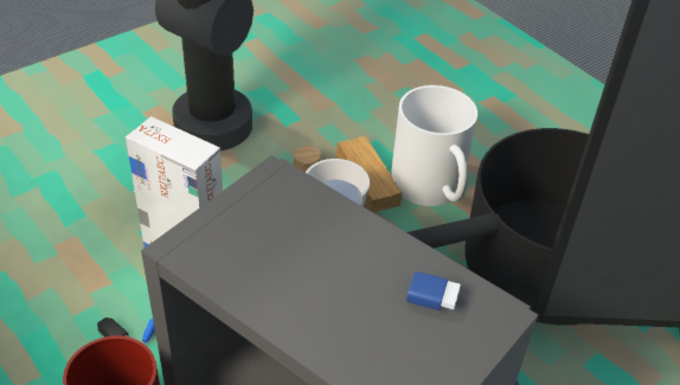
The distance of the block located at (379, 175) from the plug located at (432, 292) is about 41 centimetres.
Of the plug located at (432, 292) and the block located at (379, 175), the camera is closer to the plug.
The photo places point (449, 181) at a depth of 105 centimetres.
The estimated distance from point (339, 185) to point (449, 181) is 20 centimetres.
The camera is separated from point (119, 313) by 93 centimetres.
Relative to the camera, point (339, 185) sits at a depth of 89 centimetres.
The distance from the camera to point (602, 102) is 65 centimetres.
Along the camera's viewing axis, point (226, 165) is 111 centimetres out.
